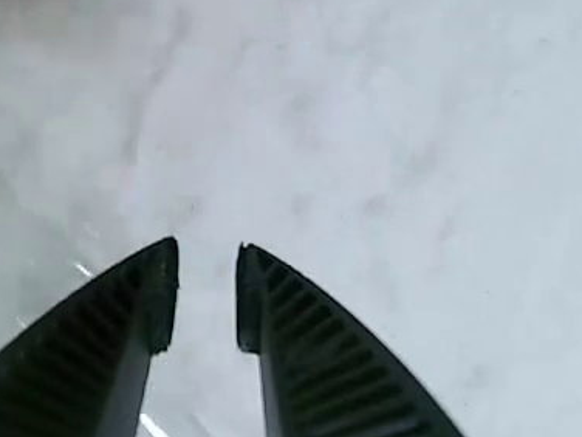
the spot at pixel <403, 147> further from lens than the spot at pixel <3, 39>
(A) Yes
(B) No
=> (A)
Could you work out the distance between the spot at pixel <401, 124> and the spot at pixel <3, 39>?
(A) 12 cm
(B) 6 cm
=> (A)
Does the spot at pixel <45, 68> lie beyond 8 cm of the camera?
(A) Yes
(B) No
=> (A)
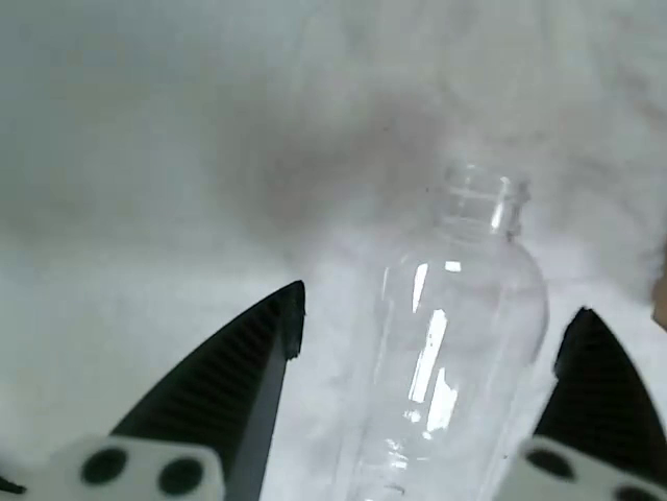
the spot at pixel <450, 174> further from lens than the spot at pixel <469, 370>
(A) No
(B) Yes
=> (A)
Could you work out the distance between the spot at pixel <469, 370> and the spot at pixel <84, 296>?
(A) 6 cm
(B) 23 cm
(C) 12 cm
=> (C)
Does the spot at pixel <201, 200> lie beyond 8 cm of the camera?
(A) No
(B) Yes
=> (B)
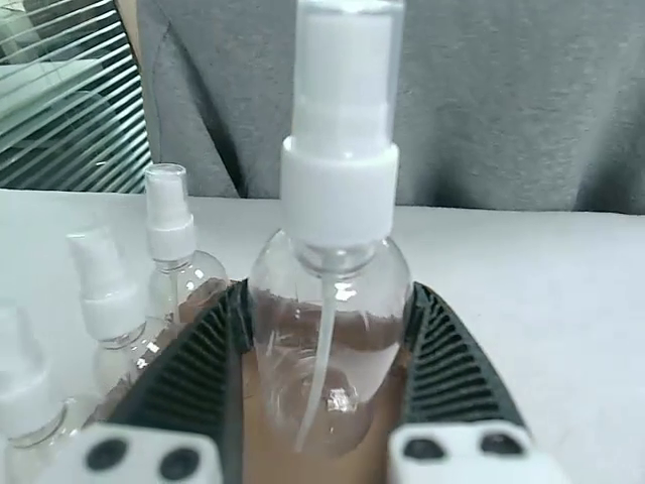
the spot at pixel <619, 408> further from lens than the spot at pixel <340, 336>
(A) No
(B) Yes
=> (B)
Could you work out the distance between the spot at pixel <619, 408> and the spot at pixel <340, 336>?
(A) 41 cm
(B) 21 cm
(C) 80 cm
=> (B)
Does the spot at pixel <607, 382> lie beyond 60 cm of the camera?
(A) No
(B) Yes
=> (A)
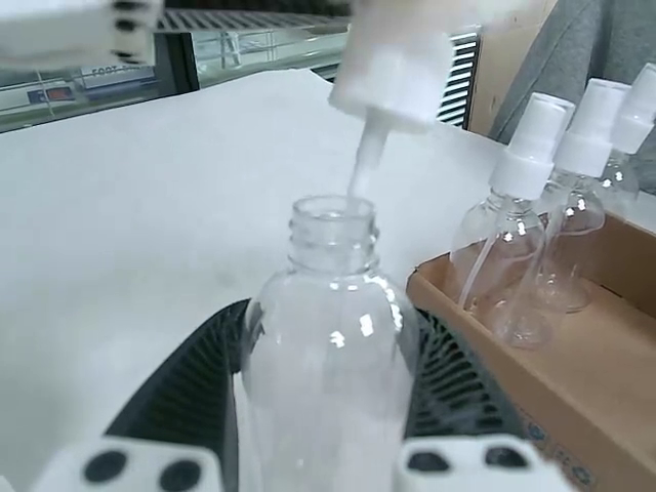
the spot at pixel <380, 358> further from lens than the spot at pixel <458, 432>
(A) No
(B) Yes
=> (B)
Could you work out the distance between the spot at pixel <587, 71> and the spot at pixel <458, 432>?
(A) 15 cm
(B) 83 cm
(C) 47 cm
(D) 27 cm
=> (C)
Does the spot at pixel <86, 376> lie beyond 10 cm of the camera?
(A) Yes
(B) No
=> (A)
